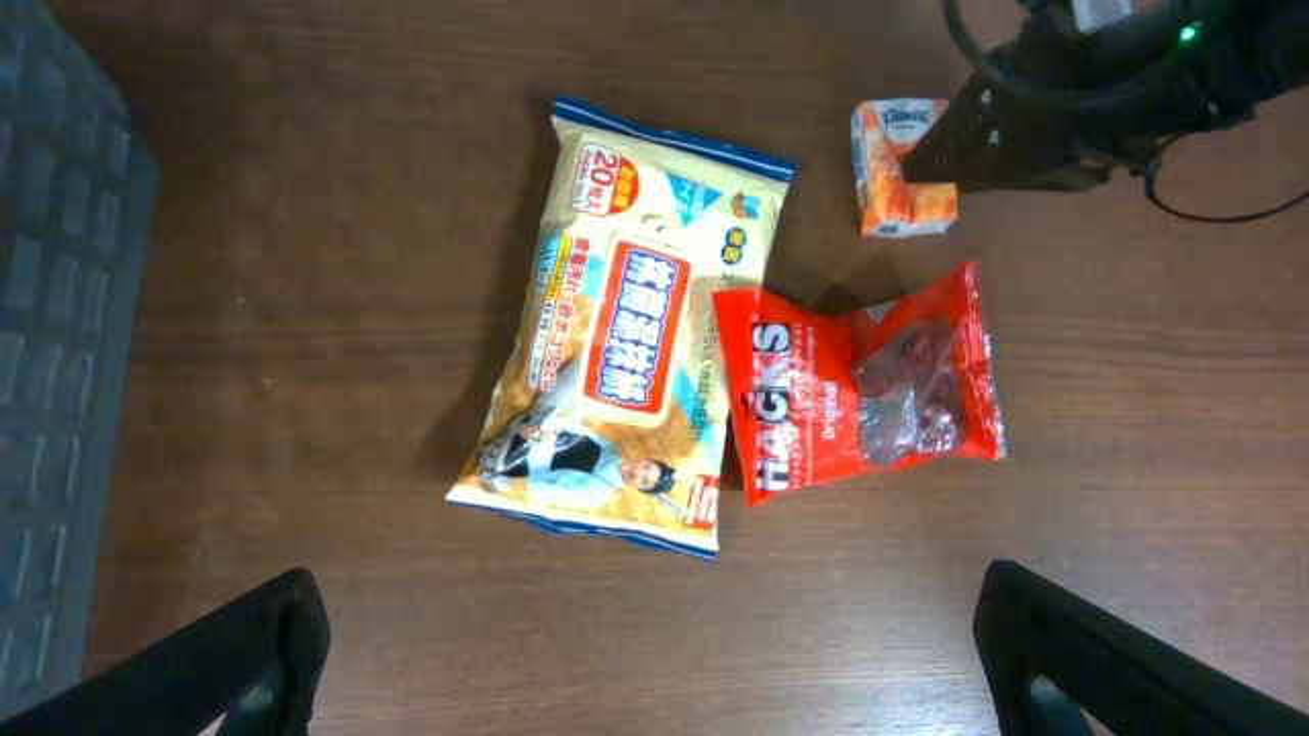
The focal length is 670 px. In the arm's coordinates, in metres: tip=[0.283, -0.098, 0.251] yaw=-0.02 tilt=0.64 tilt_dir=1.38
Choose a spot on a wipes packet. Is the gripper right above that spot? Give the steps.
Wipes packet: pixel (598, 458)
Going straight down, the gripper lands at: (591, 520)
Error right in the image ≈ 0.002 m
Error up in the image ≈ 0.029 m
Image right, in the arm's axes = (cos(yaw), sin(yaw)) = (cos(-0.02), sin(-0.02)) = (1.000, -0.020)
Image up, in the arm's axes = (-sin(yaw), cos(yaw)) = (0.020, 1.000)
Move = error right × image right + error up × image up = 0.002 × (1.000, -0.020) + 0.029 × (0.020, 1.000) = (0.003, 0.029) m
Target = tip + move = (0.283, -0.098) + (0.003, 0.029) = (0.286, -0.069) m
Length of the move = √(0.003² + 0.029²) = 0.029 m
Lined up (within 0.02 m)? 0.029 ≥ 0.02, so no
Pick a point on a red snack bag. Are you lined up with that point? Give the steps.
Red snack bag: pixel (862, 389)
Going straight down, the gripper lands at: (591, 520)
Error right in the image ≈ 0.138 m
Error up in the image ≈ 0.068 m
Image right, in the arm's axes = (cos(yaw), sin(yaw)) = (cos(-0.02), sin(-0.02)) = (1.000, -0.020)
Image up, in the arm's axes = (-sin(yaw), cos(yaw)) = (0.020, 1.000)
Move = error right × image right + error up × image up = 0.138 × (1.000, -0.020) + 0.068 × (0.020, 1.000) = (0.139, 0.065) m
Target = tip + move = (0.283, -0.098) + (0.139, 0.065) = (0.422, -0.033) m
Length of the move = √(0.139² + 0.065²) = 0.153 m
Lined up (within 0.02 m)? 0.153 ≥ 0.02, so no
